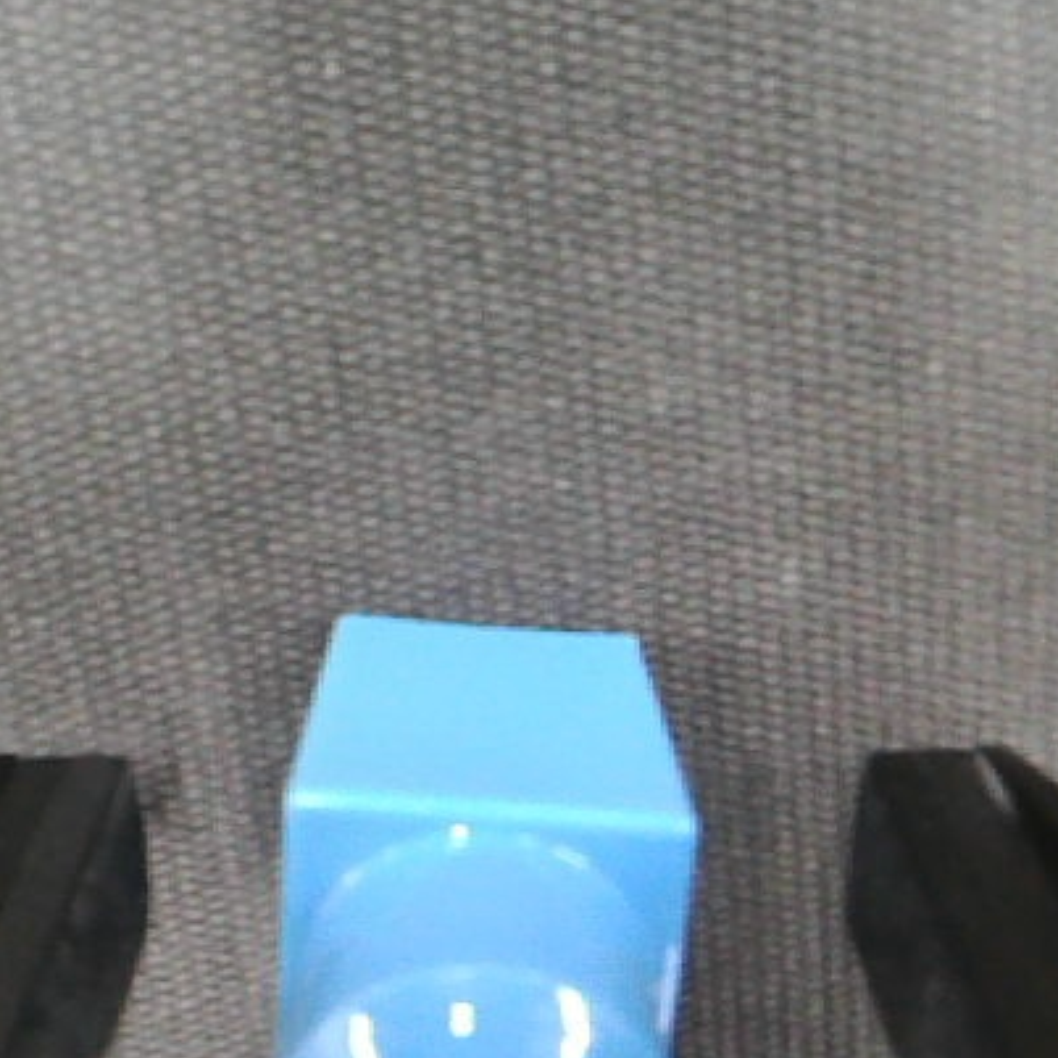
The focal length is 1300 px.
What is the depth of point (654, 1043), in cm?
8.8
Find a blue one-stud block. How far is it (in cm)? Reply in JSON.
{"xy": [480, 906], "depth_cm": 8.9}
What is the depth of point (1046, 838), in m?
0.097
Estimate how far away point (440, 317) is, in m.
0.124
